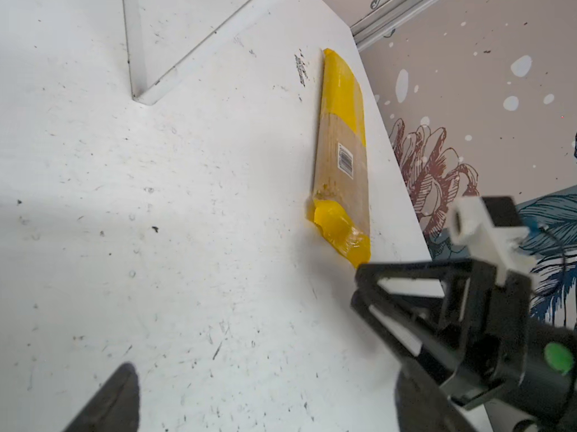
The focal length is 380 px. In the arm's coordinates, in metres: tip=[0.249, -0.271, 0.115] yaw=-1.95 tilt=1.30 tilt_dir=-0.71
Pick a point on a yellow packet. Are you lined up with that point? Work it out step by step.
Yellow packet: at (340, 182)
Where the gripper would land, going straight down: (55, 421)
Gap right in the image ≈ 0.211 m
Gap up in the image ≈ 0.210 m
Image right, in the arm's axes = (cos(yaw), sin(yaw)) = (cos(-1.95), sin(-1.95)) = (-0.370, -0.929)
Image up, in the arm's axes = (-sin(yaw), cos(yaw)) = (0.929, -0.370)
Move = gap right · image right + gap up · image up = 0.211 · (-0.370, -0.929) + 0.210 · (0.929, -0.370) = (0.117, -0.274) m
Target = tip + move = (0.249, -0.271) + (0.117, -0.274) = (0.366, -0.545) m
Distance to move = √(0.117² + (-0.274)²) = 0.298 m
Lined up (within 0.02 m)? 0.298 ≥ 0.02, so no
